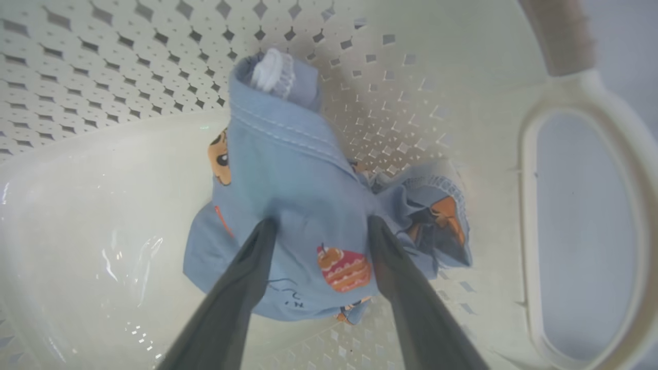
Give me the range from the camera to pixel (267, 351). ~0.221 meters
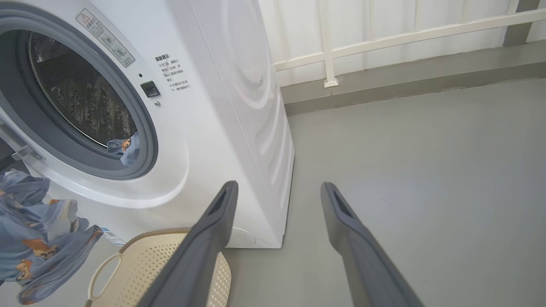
Give me the range from the camera to the white railing at (384, 41). ~0.795 meters
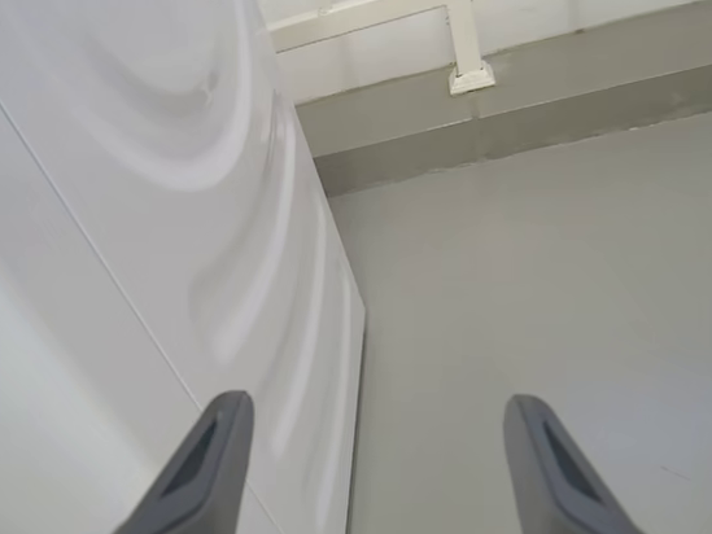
Give me the range from the camera to the washing machine at (48, 167). ~0.223 meters
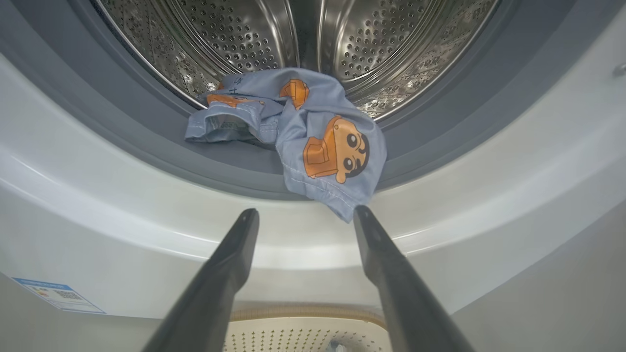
Give me the range from the camera to the steel drum at (220, 33). ~0.451 meters
